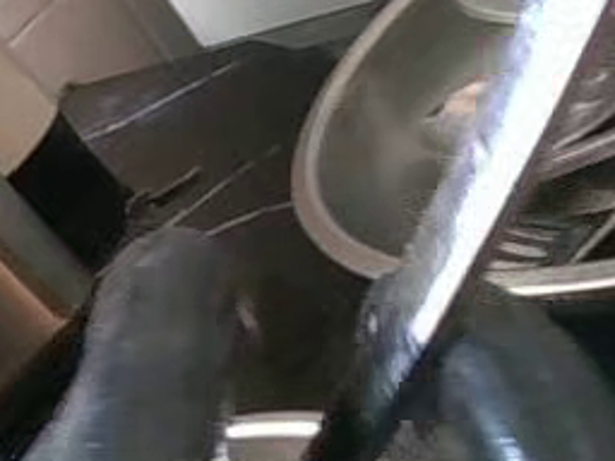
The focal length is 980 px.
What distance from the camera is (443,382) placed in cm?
7.7

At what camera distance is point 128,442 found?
0.063 meters

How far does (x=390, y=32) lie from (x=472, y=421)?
8.20 inches

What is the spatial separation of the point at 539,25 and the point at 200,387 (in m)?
0.037

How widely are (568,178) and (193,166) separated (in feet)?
0.633

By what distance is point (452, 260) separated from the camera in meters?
0.075

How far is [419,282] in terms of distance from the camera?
7.7 cm

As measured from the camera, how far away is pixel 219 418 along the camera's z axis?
0.223 ft

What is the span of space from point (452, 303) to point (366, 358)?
0.033 feet

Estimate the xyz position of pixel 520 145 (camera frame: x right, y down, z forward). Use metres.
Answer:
(0.015, -0.006, 0.073)

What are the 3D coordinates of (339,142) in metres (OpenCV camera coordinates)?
(0.008, -0.023, 0.252)

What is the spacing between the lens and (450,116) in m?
0.255

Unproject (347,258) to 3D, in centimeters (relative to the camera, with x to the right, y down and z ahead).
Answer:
(0.8, 0.6, 19.6)

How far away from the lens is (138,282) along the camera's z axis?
8.1 cm

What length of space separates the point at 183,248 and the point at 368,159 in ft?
0.555

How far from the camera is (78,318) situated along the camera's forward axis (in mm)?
327

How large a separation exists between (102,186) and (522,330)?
13.68 inches

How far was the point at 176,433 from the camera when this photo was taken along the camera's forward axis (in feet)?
0.212
